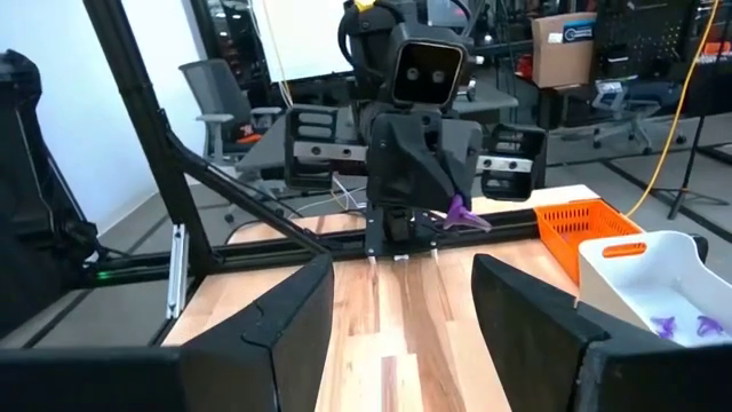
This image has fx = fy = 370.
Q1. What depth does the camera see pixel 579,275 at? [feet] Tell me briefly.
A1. It's roughly 1.6 ft from the lens.

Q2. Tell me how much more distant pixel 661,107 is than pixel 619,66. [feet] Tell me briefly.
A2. Roughly 3.5 ft.

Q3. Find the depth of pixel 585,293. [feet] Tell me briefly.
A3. Its depth is about 1.5 ft.

